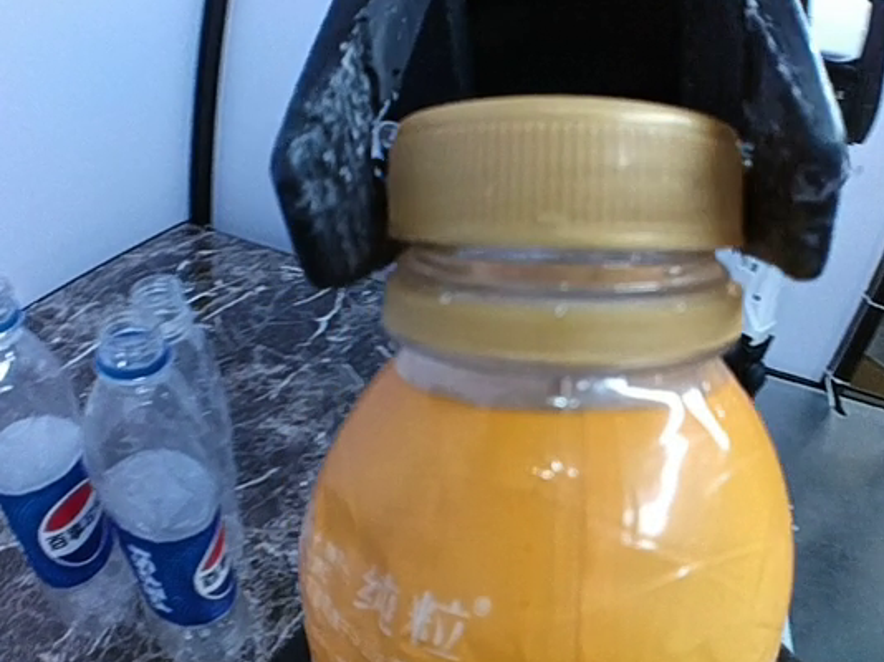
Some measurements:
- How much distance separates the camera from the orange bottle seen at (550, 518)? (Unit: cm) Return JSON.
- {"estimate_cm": 5.0}
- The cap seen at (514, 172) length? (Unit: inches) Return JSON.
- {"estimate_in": 1.6}
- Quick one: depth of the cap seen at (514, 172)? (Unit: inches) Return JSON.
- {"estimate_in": 2.2}
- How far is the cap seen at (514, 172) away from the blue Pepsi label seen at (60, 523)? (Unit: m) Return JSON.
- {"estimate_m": 0.291}
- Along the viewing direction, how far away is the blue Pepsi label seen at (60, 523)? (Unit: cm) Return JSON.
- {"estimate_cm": 20.1}
